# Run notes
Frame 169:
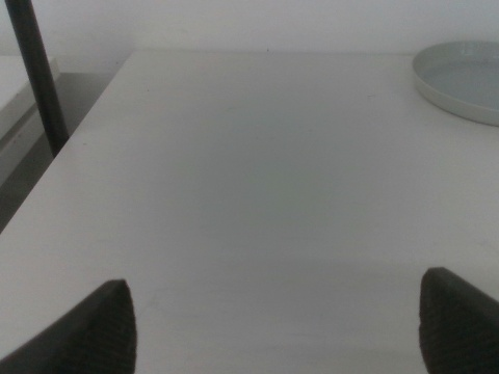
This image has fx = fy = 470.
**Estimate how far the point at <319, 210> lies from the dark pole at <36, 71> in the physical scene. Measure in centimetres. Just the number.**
25.9

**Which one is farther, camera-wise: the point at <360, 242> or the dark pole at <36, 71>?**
dark pole at <36, 71>

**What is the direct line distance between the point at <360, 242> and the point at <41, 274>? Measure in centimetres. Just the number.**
20.7

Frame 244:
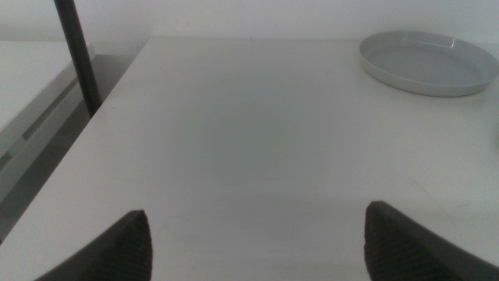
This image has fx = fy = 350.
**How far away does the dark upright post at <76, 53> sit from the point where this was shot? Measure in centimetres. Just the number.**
39.1

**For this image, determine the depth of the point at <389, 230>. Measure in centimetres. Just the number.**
9.9

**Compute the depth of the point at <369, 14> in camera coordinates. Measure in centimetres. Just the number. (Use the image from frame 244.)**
57.4

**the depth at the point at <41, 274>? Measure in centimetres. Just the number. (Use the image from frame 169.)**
30.4

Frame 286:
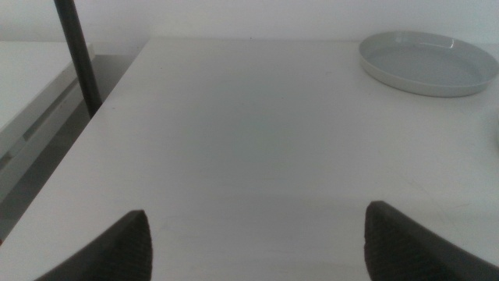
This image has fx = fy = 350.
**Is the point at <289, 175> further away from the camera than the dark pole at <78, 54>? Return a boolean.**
False

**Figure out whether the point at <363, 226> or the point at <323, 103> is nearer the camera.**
point at <363, 226>

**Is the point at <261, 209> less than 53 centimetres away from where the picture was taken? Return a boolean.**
True

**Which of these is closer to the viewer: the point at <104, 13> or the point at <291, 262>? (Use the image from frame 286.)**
point at <291, 262>

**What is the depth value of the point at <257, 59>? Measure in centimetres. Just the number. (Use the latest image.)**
54.8

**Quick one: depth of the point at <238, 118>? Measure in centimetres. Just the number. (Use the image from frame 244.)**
40.9

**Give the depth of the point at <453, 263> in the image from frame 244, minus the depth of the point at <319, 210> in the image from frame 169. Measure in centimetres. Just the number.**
-27.0

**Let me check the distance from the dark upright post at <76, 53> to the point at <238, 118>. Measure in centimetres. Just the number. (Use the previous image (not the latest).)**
19.2

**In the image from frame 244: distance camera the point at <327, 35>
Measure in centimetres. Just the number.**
59.9

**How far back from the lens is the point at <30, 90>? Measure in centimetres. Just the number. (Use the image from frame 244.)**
45.7

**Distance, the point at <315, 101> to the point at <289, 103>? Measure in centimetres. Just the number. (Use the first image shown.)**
2.8

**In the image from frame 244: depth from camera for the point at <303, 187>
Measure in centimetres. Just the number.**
31.6

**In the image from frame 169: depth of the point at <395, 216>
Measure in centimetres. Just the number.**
33.9

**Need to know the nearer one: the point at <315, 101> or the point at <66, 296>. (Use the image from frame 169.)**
point at <66, 296>

